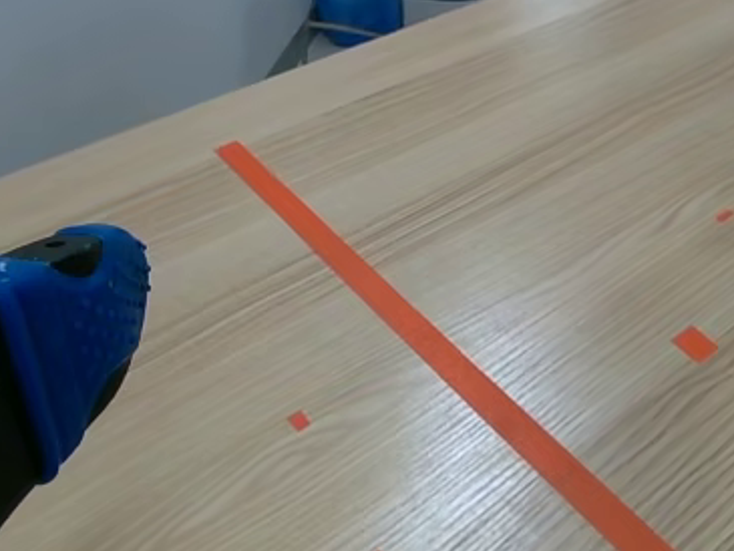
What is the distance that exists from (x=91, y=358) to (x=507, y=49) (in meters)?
0.61

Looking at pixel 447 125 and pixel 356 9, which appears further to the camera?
pixel 356 9

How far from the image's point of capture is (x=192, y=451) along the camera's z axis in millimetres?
392

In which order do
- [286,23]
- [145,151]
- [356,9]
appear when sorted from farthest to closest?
1. [356,9]
2. [286,23]
3. [145,151]

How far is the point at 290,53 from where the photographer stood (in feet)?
6.59

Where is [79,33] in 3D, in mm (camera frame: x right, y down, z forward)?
(-419, -354, 1149)

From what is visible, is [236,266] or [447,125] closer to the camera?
[236,266]

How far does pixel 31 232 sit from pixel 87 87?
759 millimetres

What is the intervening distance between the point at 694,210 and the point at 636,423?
184 mm

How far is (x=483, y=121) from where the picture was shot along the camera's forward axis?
587 mm

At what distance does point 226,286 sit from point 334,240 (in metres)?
0.07

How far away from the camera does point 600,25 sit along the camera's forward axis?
2.277 feet

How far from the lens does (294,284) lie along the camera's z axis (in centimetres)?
47.1

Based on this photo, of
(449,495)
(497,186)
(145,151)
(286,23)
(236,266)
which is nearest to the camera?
(449,495)

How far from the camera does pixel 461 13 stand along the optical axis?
2.348ft

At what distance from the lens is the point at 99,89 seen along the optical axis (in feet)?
4.02

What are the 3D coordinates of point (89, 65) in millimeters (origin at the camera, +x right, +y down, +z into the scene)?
(-416, -317, 1188)

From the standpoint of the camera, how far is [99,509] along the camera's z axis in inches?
14.64

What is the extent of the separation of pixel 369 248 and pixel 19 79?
0.76m

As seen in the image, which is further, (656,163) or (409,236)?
(656,163)

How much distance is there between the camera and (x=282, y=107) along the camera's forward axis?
608 millimetres

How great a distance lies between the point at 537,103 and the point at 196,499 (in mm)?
392

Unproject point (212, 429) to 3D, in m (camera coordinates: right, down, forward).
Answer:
(-0.076, 0.076, 0.401)
